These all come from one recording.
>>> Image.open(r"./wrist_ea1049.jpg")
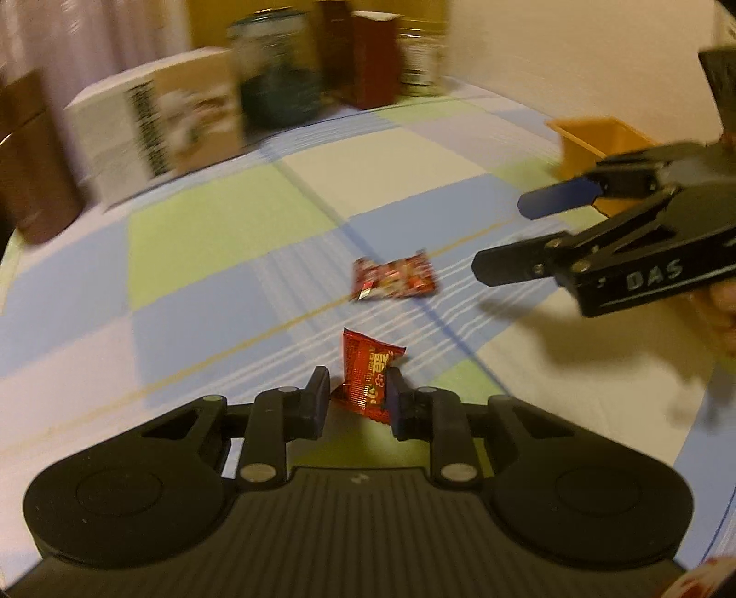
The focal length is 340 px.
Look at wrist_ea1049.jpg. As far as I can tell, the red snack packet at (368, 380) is 0.157 metres from the camera.
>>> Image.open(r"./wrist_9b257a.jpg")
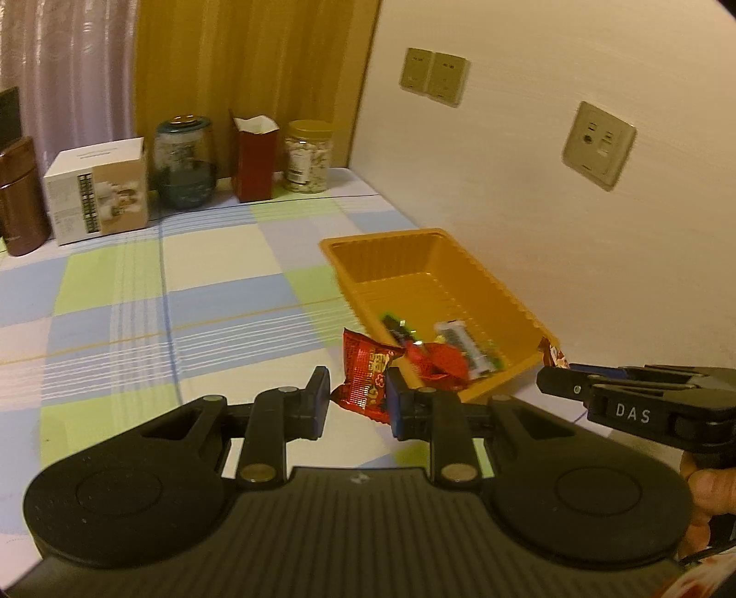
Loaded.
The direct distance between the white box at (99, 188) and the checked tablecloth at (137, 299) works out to 0.220 metres.
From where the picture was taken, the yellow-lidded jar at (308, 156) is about 0.648 metres away.
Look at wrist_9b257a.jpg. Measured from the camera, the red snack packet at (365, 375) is 0.157 metres away.
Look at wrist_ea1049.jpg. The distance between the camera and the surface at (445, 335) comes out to 0.199 metres.
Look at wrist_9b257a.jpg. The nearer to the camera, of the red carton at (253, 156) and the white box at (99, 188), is the white box.
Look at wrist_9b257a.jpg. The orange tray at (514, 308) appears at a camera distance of 0.423 metres.
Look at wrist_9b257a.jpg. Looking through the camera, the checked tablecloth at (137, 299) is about 0.400 metres away.
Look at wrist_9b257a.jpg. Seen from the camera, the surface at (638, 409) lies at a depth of 0.111 metres.
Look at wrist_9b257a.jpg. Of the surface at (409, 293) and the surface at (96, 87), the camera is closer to the surface at (409, 293).
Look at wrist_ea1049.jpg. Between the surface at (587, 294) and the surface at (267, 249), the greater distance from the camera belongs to the surface at (267, 249).
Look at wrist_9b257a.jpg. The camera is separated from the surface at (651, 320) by 0.311 metres.
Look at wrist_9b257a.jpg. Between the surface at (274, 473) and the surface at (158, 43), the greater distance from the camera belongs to the surface at (158, 43).
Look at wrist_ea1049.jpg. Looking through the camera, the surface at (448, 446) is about 0.071 metres away.
